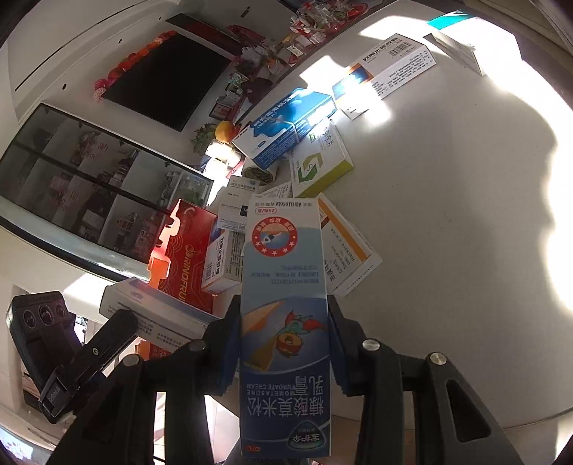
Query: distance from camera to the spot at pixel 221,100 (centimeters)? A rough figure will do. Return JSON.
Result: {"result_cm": 255}
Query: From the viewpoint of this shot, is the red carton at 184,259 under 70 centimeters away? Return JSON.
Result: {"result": true}
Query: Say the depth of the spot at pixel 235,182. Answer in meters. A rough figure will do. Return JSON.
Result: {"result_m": 0.30}
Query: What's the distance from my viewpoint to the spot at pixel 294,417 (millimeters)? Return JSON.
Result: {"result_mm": 74}
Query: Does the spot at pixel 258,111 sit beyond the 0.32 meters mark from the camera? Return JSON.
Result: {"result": true}
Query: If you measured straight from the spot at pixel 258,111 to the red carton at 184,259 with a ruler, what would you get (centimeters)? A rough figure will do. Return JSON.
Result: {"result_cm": 44}
